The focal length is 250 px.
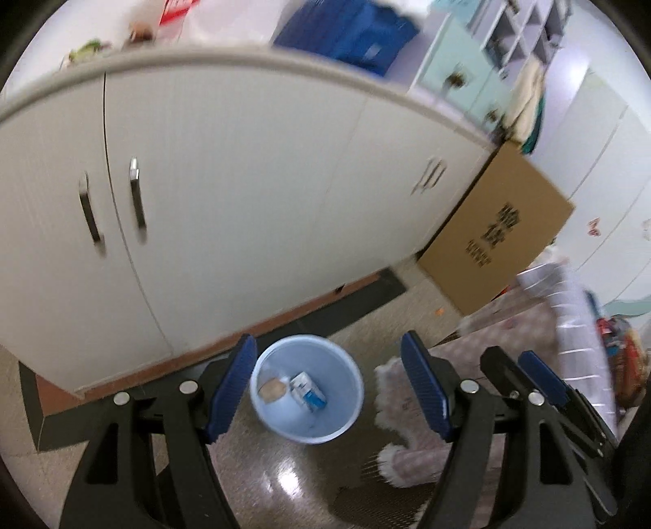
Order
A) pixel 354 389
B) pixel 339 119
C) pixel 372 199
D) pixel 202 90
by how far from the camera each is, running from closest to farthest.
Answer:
pixel 202 90, pixel 339 119, pixel 354 389, pixel 372 199

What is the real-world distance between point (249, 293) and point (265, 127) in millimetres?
410

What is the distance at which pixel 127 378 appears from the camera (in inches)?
20.73

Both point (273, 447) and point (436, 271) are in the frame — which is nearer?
point (273, 447)

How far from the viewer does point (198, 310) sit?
513 millimetres

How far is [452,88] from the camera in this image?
0.53m

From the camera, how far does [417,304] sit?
114.2 cm

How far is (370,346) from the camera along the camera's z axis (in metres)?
0.91

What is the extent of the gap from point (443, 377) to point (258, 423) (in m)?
0.71

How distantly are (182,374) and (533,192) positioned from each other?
4.850 ft

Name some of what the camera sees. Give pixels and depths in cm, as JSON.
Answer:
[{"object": "white-and-blue carton", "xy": [307, 394], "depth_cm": 66.0}, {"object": "white cabinet", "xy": [243, 195], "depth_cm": 36.1}, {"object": "speckled floor", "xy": [260, 479], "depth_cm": 50.0}, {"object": "small tan scrap", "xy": [271, 389], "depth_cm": 63.3}, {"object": "pink checked blanket", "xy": [411, 411], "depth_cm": 46.6}, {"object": "brown cardboard box", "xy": [496, 236], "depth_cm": 96.1}]

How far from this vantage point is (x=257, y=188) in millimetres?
367

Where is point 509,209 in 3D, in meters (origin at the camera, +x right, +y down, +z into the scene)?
(0.811, -0.280, 0.873)

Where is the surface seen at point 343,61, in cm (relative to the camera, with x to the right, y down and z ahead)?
(3.5, -45.3, 39.7)

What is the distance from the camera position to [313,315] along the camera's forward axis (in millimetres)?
926

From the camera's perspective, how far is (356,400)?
0.51m

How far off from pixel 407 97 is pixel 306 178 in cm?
26.1

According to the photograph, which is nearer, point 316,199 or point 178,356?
point 316,199
